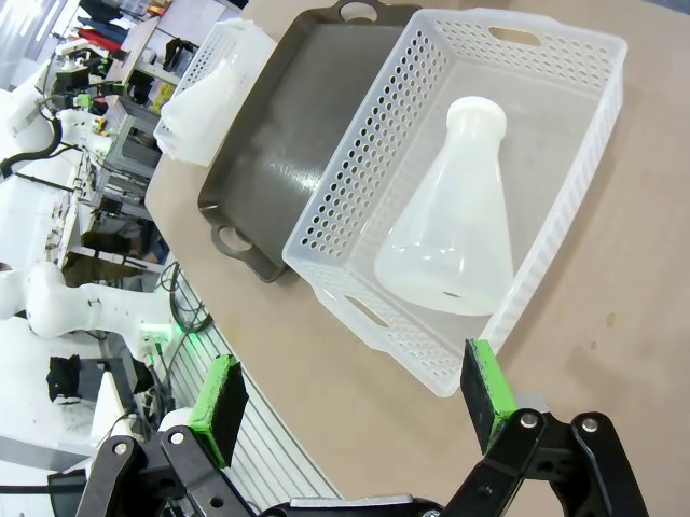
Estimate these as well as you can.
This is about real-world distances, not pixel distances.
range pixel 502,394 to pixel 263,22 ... 0.857 meters.
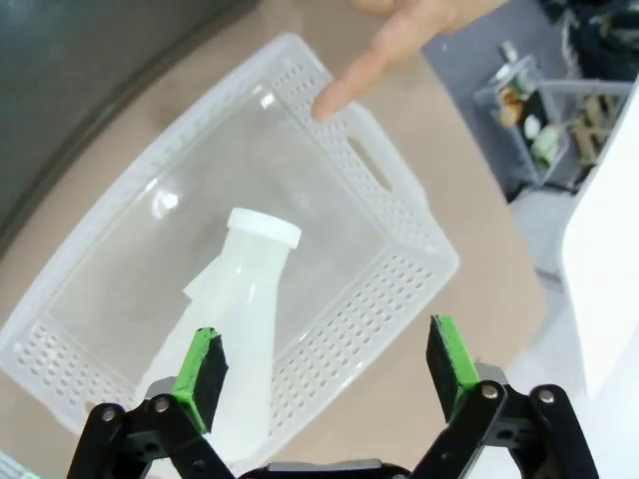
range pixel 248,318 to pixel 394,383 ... 0.218 meters.
